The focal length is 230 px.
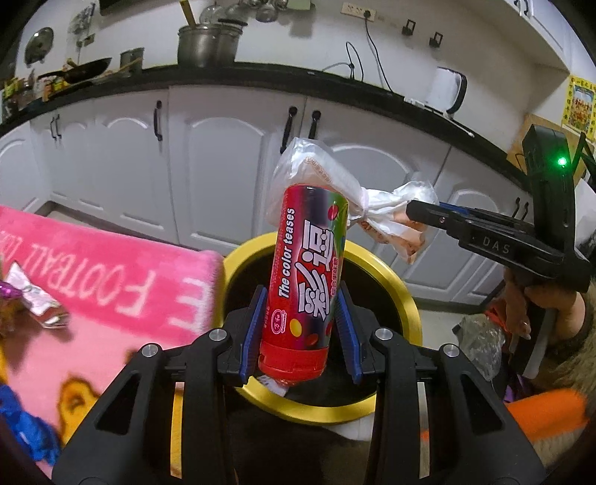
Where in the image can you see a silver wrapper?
[37,302]

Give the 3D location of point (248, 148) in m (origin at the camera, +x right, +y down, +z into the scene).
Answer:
(-0.132, -0.234, 0.567)

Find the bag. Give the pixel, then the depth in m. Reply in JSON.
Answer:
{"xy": [328, 175], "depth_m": 0.160}

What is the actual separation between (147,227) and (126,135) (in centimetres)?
39.0

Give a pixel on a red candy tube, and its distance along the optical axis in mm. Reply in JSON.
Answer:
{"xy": [304, 283], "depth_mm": 95}

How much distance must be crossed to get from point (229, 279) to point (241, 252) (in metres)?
0.045

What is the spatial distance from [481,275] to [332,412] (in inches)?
37.32

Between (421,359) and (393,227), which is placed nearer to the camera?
(421,359)

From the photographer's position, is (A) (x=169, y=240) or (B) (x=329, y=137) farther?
(A) (x=169, y=240)

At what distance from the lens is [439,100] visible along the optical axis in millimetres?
669

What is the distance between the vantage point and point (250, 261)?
0.999ft

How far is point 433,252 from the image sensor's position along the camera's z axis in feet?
2.274

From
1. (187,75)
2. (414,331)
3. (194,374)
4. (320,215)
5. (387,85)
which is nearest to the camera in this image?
(194,374)

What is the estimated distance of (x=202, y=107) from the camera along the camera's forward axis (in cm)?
50.1

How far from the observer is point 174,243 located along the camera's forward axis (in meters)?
0.837

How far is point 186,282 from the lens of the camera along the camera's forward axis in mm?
193

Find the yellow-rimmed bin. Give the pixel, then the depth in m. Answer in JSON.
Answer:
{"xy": [394, 287], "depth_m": 0.308}

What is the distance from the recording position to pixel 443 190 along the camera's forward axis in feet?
1.809

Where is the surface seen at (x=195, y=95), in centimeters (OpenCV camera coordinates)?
(-27.1, -37.4, 47.9)

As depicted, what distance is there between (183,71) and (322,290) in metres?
0.633

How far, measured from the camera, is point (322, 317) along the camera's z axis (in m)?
0.097
